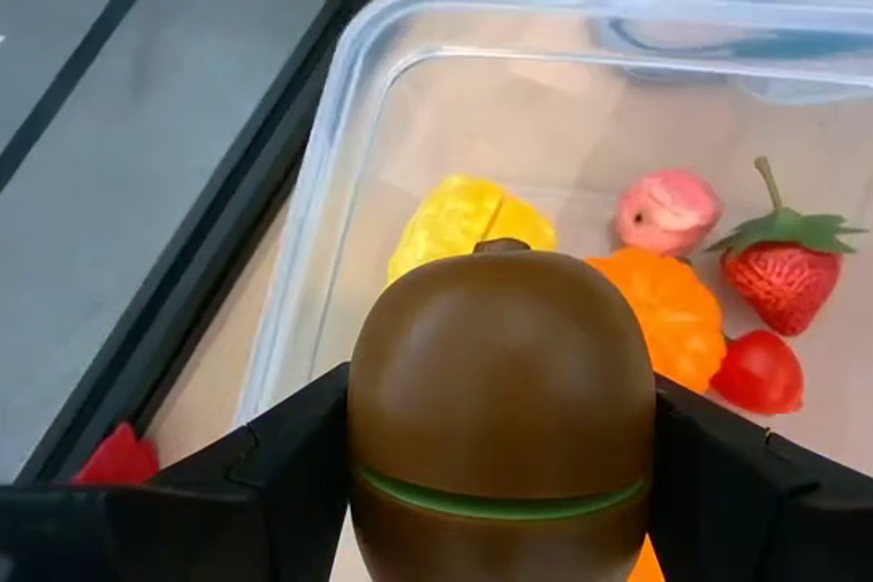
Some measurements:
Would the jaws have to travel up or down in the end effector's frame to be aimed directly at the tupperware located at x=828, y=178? up
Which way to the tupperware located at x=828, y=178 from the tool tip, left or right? right
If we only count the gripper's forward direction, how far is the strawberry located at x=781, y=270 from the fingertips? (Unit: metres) 0.048 metres
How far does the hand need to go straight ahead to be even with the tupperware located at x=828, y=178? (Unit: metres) 0.091 metres
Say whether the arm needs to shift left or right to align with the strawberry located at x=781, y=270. right
